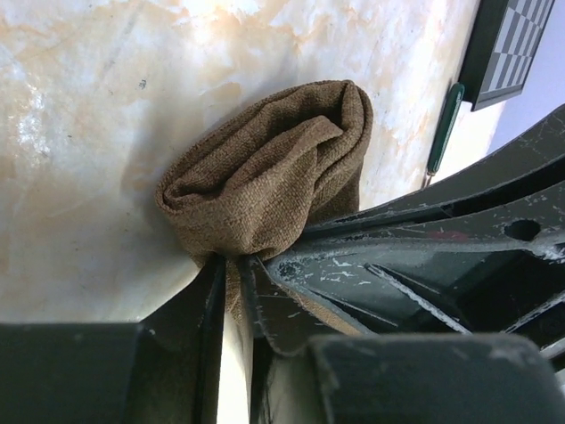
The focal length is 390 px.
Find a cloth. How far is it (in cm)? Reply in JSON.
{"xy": [264, 179], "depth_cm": 12.1}
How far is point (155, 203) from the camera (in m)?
0.12
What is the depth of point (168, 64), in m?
0.11
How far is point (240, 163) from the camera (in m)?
0.13
